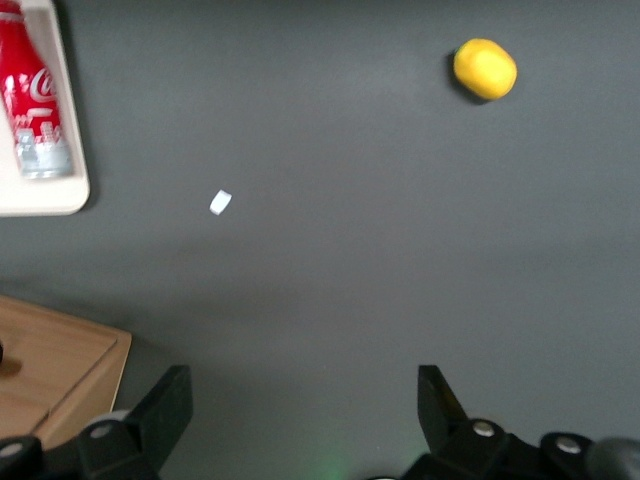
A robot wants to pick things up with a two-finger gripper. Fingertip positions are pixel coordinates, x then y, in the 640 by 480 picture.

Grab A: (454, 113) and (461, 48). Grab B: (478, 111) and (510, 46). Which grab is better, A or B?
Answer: B

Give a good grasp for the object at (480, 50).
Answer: [[461, 96], [499, 42]]

